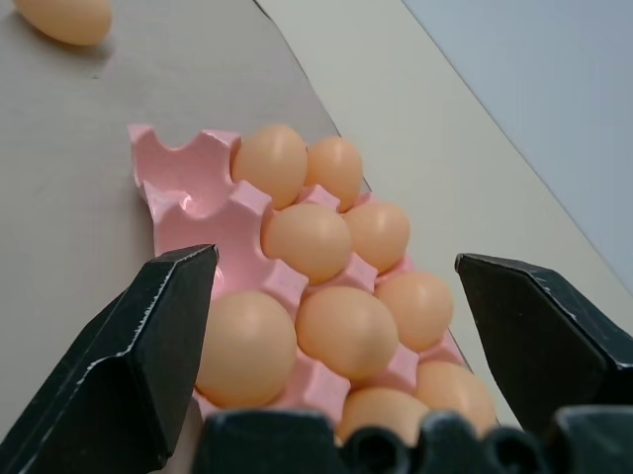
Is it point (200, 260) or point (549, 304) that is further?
point (200, 260)

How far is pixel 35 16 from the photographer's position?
186 millimetres

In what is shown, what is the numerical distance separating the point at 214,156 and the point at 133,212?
0.05 meters

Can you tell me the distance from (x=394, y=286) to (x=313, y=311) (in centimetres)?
5.4

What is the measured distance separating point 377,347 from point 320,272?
4.1cm

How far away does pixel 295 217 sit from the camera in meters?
0.18

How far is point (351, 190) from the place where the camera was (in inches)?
9.13

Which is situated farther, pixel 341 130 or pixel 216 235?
pixel 341 130

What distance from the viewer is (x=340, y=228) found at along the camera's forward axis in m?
0.18

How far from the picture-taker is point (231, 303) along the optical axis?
13.5cm

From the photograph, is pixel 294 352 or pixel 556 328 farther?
pixel 294 352

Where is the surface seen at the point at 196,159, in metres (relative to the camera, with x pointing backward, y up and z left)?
(-0.193, 0.038, 0.058)

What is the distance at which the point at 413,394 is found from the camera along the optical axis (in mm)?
169

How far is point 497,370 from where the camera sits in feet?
0.28

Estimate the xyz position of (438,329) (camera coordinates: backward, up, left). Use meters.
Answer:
(-0.196, -0.047, -0.064)

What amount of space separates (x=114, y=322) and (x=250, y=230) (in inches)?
4.59

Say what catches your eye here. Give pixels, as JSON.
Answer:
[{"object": "pink moulded egg tray", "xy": [188, 213]}]

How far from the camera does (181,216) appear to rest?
165 millimetres
